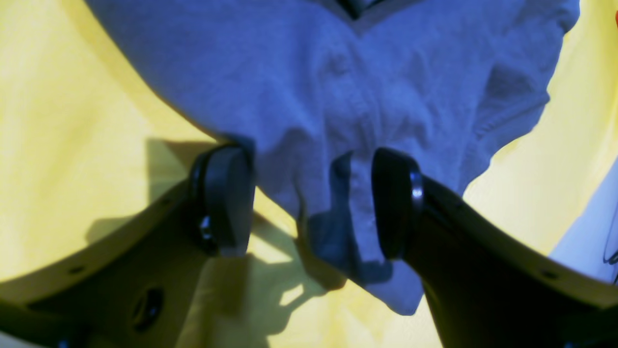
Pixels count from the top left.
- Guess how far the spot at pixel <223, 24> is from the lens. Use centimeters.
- ~10.0 centimeters
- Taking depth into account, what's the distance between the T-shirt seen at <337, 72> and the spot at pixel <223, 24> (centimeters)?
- ~5.0 centimeters
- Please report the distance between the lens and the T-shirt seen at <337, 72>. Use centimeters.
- ~11.9 centimeters
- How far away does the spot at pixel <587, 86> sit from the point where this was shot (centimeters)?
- ~27.2 centimeters
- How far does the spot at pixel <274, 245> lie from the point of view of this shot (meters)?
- ~0.148 meters
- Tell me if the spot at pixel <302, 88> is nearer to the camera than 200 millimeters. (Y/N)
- Y
